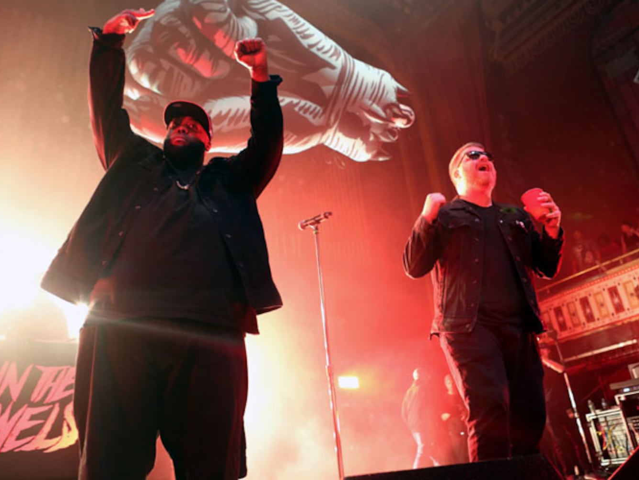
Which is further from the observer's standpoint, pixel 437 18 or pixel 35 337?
pixel 437 18

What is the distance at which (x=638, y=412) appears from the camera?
14.3ft

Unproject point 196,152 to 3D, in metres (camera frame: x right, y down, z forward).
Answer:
(-0.37, -0.27, 1.42)

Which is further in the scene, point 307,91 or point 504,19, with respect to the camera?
point 504,19

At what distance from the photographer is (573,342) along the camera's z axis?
855 centimetres

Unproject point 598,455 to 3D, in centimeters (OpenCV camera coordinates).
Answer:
(320, 247, 535)

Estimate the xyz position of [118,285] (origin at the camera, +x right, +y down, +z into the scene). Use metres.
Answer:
(-0.47, 0.11, 1.08)

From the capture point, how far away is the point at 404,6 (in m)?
8.41

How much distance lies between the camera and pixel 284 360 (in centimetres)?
715

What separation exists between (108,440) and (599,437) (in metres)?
6.11

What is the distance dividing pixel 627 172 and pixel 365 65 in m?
4.93

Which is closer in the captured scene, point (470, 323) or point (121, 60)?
point (121, 60)

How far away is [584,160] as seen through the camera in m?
8.63

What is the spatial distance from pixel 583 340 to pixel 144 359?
29.9 feet

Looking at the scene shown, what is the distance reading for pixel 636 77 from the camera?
23.7 ft

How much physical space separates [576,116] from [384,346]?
5525 mm

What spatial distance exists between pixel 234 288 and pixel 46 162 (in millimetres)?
4971

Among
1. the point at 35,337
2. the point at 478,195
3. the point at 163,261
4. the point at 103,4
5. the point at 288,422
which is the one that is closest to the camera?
the point at 163,261

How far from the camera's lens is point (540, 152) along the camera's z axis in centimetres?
909

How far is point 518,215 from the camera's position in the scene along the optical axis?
212 centimetres

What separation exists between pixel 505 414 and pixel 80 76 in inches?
233

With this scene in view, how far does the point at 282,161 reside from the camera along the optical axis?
6.95m

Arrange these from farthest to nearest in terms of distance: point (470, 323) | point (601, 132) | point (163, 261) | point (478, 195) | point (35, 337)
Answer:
point (601, 132) > point (35, 337) > point (478, 195) > point (470, 323) > point (163, 261)
